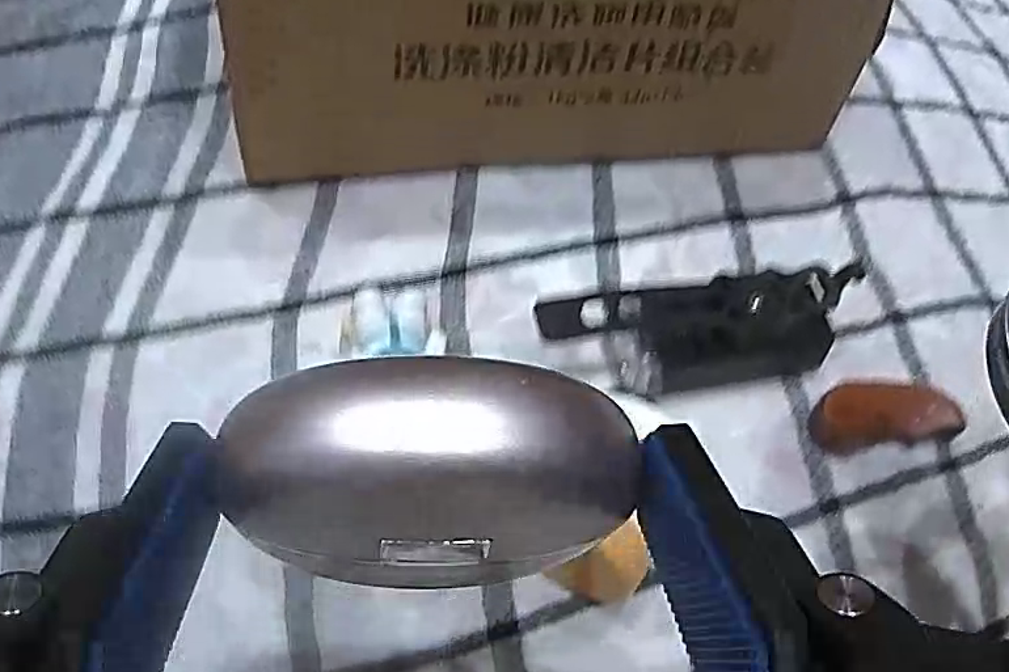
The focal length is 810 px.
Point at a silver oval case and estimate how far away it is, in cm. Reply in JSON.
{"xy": [418, 474], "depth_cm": 9.9}
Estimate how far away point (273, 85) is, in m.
0.244
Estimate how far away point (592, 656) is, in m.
0.186
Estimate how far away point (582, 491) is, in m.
0.102
